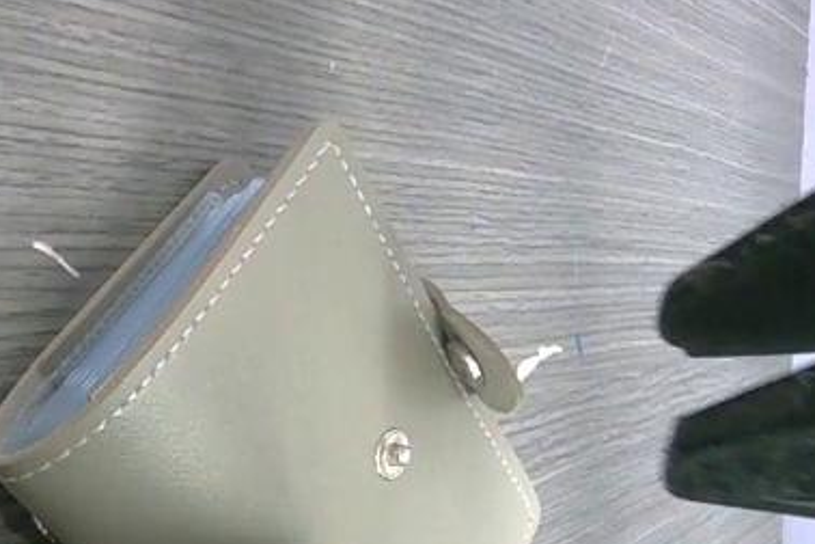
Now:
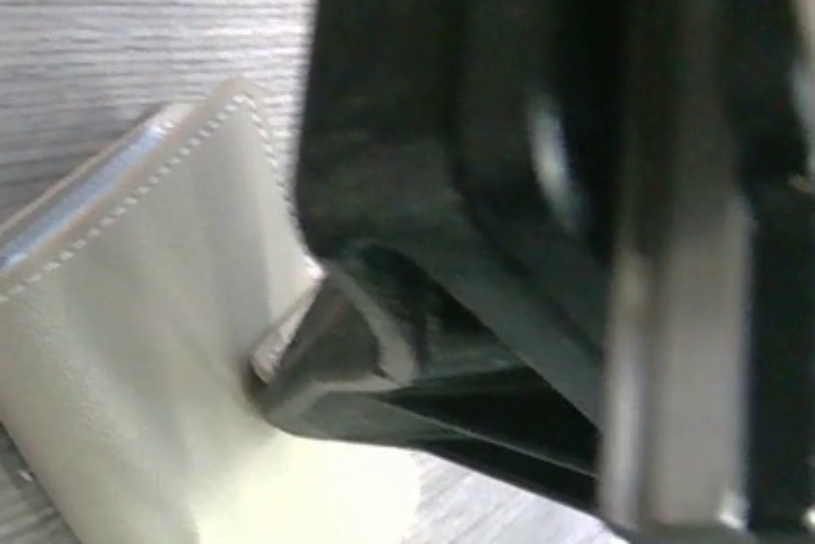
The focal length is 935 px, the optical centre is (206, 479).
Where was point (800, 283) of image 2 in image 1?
moved
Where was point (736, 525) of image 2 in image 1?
moved
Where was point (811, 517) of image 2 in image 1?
moved
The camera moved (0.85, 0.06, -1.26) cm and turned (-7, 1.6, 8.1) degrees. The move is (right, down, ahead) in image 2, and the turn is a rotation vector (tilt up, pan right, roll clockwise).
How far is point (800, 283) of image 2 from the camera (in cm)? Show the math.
In image 1: it moved, so can't triangulate
Depth by eye ≈ 4.6 cm
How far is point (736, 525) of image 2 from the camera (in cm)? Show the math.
In image 1: it moved, so can't triangulate
Depth by eye ≈ 4.5 cm
